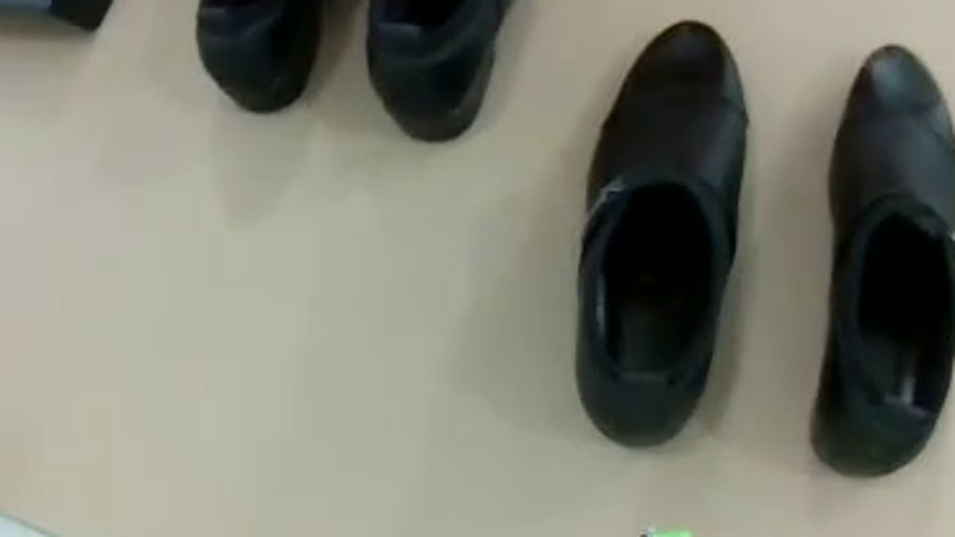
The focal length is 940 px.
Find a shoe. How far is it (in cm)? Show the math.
Position in the image: (664, 182)
Opposite edges: (586, 226), (735, 242)
Span in pixels = √((735 - 586)² + (242 - 226)²) = 150 px
True span ≈ 7.9 cm
Distance = focal length · true span / span in pixels = 940 · 7.9 / 150 = 49.5 cm
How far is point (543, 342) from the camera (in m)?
0.549
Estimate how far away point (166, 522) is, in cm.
56.9
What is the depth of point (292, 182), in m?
0.629
